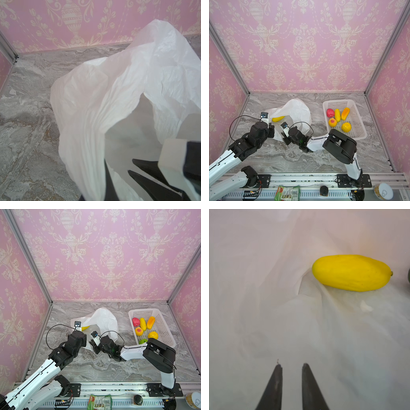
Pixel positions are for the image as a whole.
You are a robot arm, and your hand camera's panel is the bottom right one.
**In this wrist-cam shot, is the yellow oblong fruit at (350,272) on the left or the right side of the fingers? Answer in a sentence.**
Relative to my fingers, the yellow oblong fruit at (350,272) is on my right.

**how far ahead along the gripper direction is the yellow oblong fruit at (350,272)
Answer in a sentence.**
Counting only the direction the gripper points, the yellow oblong fruit at (350,272) is ahead of the jaw tips by 5in.

